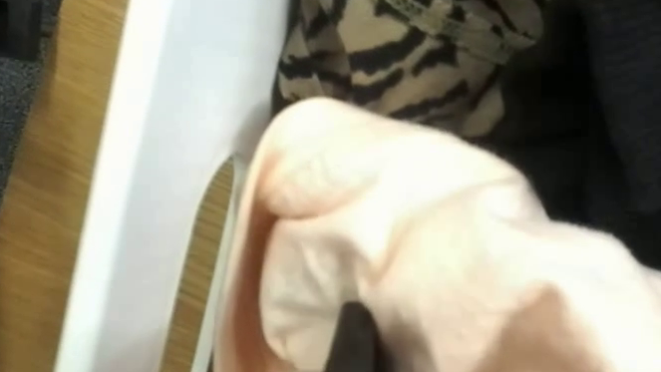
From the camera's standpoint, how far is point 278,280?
0.167 meters

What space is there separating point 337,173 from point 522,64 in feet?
0.162

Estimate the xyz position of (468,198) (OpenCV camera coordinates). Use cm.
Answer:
(2.9, 0.3, 15.1)

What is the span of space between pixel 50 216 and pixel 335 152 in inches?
7.28

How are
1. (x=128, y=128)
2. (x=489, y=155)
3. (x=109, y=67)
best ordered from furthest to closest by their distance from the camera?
1. (x=109, y=67)
2. (x=489, y=155)
3. (x=128, y=128)

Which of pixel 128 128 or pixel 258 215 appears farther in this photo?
pixel 258 215

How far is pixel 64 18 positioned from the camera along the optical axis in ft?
0.967

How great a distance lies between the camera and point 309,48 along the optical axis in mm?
177

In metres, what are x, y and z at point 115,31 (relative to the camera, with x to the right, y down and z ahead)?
(-0.079, -0.057, 0.291)

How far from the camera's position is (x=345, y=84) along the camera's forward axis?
176 mm

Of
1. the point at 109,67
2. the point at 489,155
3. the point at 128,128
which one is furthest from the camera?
the point at 109,67

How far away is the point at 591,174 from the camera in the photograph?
16.1 centimetres

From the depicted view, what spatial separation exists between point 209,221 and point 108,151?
0.552 ft

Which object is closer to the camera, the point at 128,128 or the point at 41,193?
the point at 128,128

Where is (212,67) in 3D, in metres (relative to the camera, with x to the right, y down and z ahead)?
(-0.022, -0.022, 0.145)

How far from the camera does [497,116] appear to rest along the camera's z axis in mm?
175

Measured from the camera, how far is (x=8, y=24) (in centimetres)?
28.2

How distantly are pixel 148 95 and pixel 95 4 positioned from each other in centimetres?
18.7

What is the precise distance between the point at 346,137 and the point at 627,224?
6.7 cm

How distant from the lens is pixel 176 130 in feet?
0.447

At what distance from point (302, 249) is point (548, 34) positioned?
7.1cm

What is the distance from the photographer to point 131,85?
0.397ft
